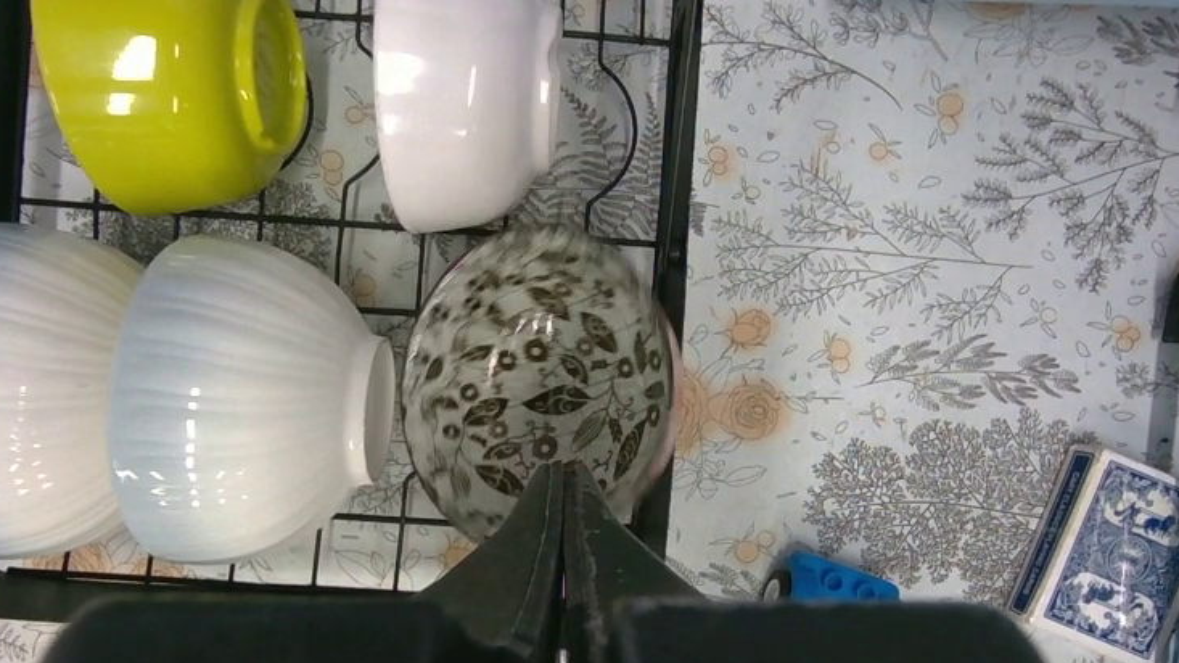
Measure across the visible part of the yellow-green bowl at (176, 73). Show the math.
True size ≈ 9.1 cm
Edge pixels: (53, 107), (306, 107)
Size in pixels = 306 − 53 = 253 px
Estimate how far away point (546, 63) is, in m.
0.23
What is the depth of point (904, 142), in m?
0.34
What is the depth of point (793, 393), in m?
0.33
